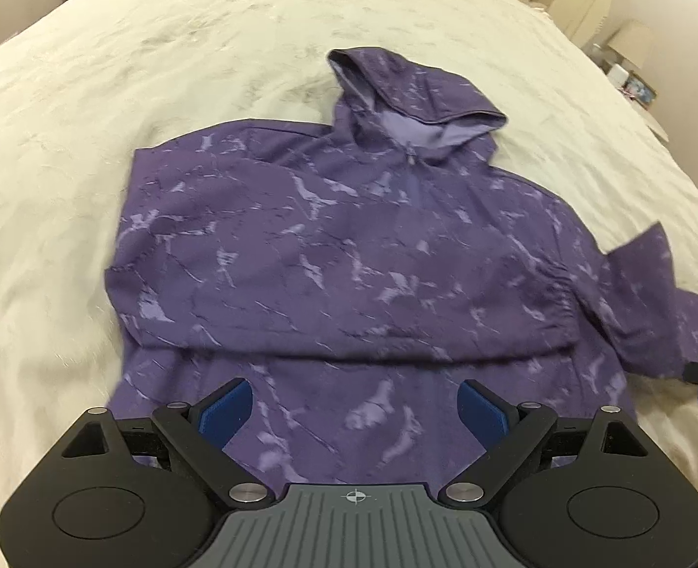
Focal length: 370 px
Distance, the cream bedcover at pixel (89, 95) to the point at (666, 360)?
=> Just about 65.3 centimetres.
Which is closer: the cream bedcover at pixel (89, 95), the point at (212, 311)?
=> The point at (212, 311) is nearer.
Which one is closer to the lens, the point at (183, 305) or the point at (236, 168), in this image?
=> The point at (183, 305).
